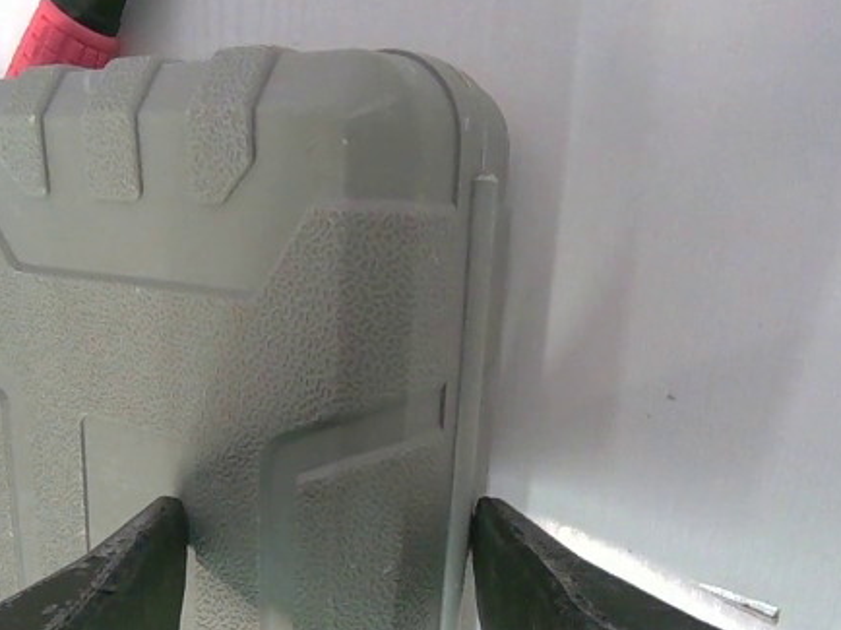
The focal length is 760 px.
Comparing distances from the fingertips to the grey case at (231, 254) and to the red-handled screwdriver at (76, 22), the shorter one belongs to the grey case.
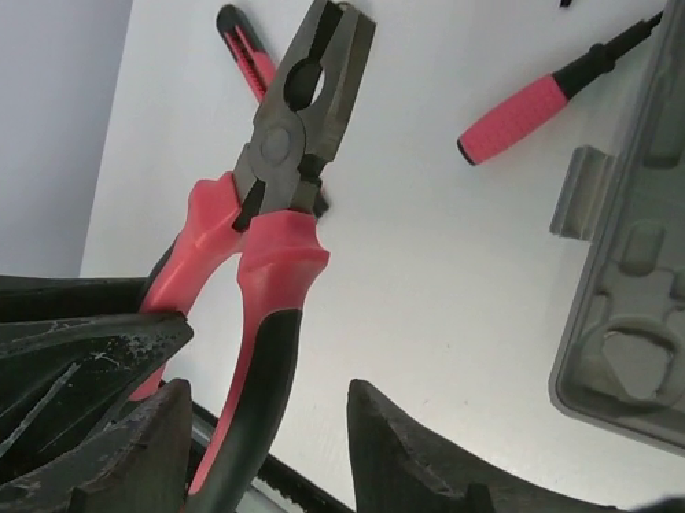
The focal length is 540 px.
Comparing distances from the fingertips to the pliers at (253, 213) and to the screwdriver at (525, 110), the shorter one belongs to the pliers.
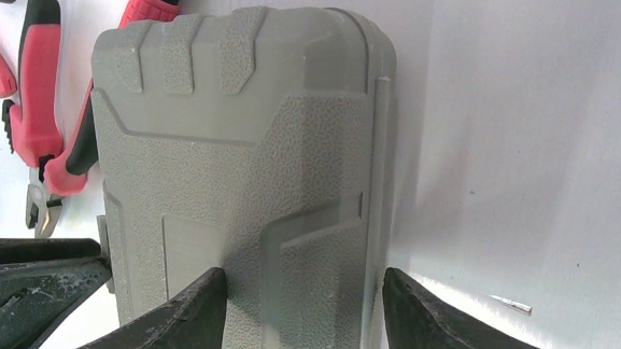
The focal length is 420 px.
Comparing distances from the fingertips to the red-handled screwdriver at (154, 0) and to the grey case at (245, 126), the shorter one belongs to the grey case.
